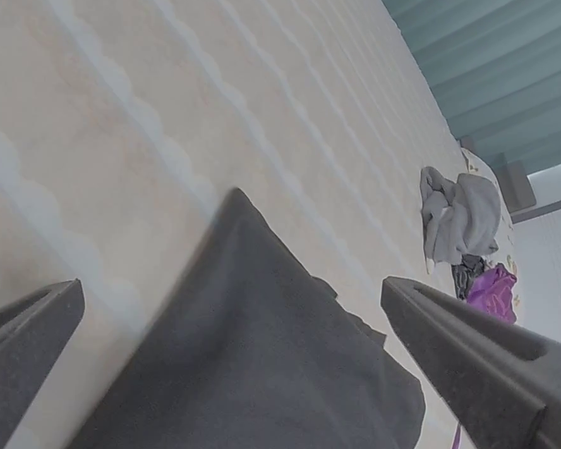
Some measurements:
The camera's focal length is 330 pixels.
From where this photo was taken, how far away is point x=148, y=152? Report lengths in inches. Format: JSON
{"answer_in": 6.5}

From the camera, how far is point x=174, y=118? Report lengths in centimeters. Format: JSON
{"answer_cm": 18.1}

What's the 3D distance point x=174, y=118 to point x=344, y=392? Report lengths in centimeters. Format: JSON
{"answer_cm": 22.7}

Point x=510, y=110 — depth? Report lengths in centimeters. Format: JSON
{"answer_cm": 143.1}

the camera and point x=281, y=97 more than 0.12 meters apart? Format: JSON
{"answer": true}

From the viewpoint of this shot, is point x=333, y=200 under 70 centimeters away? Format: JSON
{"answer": true}

